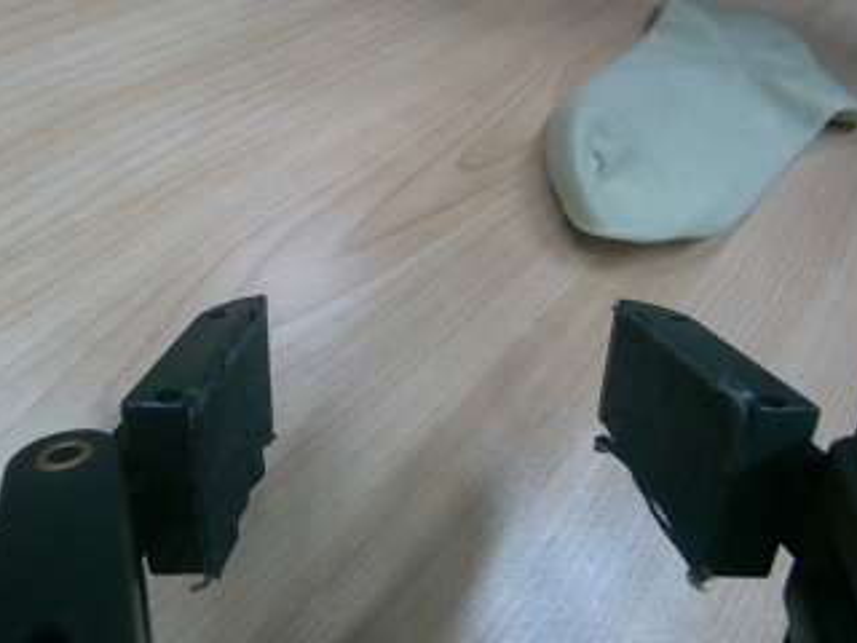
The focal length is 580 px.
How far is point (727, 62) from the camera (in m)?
0.234
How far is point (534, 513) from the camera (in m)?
0.119
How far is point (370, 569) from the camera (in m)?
0.107
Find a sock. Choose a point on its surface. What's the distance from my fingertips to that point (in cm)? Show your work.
Where the fingertips would meet: pixel (435, 360), depth ≈ 11.4 cm
Sock: pixel (676, 135), depth ≈ 19.9 cm
Ahead = object depth − fingertip depth = 19.9 − 11.4 = 8.5 cm
Right of the fingertips ≈ 9.0 cm
Down from the fingertips ≈ -7.2 cm
Total distance = √(ahead² + right² + down²) = √(8.5² + 9.0² + (-7.2)²) = 14.3 cm
